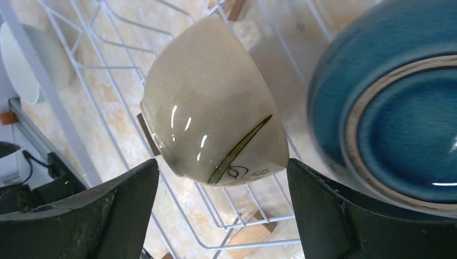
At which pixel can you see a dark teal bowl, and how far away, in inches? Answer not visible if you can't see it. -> column 388, row 108, 3.6 inches
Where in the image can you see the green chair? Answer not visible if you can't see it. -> not visible
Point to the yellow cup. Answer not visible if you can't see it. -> not visible
